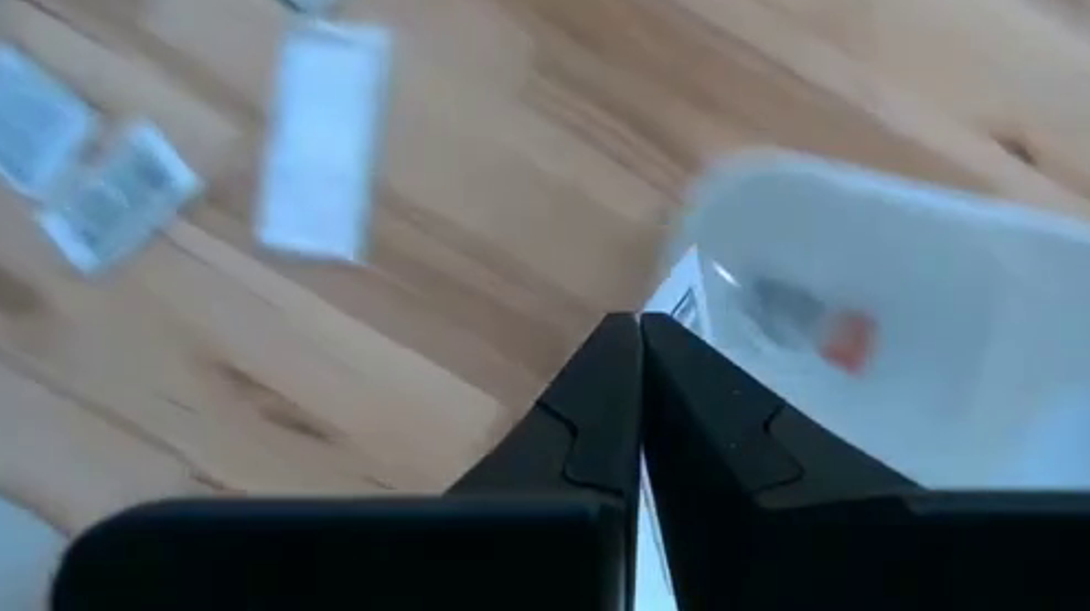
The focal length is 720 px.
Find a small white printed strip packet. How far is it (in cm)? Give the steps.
Location: (131, 193)
Opposite edges: (86, 167), (153, 234)
Span in pixels = √((153 − 86)² + (234 − 167)²) = 95 px
Physical span ≈ 3.7 cm
Depth = focal length × physical span ÷ span in pixels = 720 × 3.7 ÷ 95 = 28.0 cm
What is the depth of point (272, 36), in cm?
26.7
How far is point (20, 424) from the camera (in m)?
0.297
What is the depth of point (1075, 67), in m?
0.255
